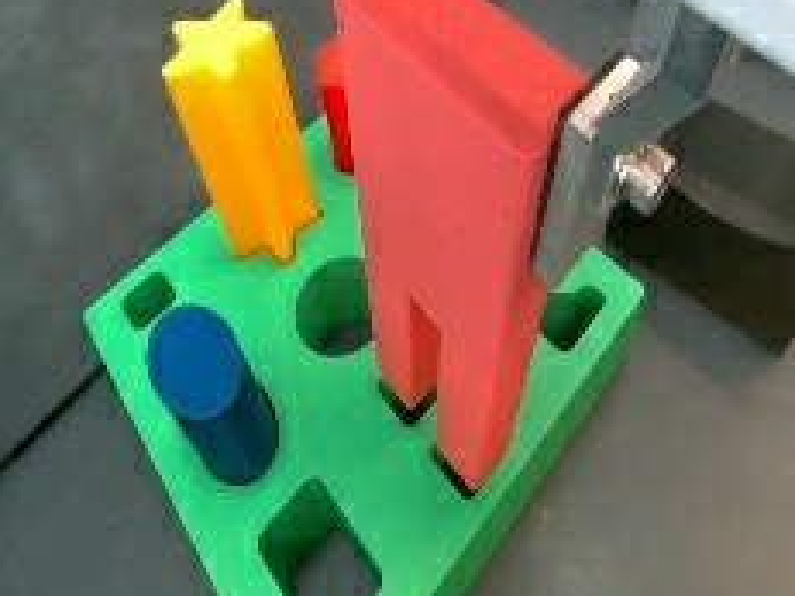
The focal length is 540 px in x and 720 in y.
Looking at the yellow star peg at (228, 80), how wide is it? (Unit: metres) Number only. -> 0.051
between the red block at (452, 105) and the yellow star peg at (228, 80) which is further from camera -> yellow star peg
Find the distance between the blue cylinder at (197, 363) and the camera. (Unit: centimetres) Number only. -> 23.0
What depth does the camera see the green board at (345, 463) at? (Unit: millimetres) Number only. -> 257
